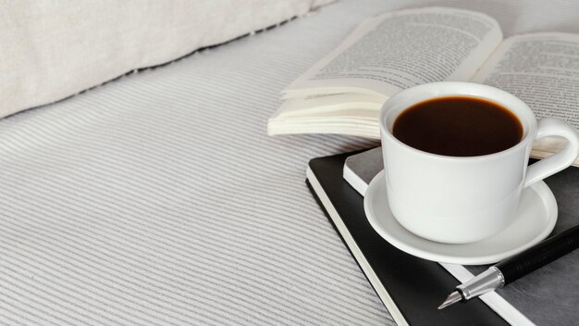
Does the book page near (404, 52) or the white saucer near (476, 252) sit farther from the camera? The book page.
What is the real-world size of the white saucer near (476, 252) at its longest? 10.3 centimetres.
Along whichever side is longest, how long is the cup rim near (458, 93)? 8.7 centimetres.
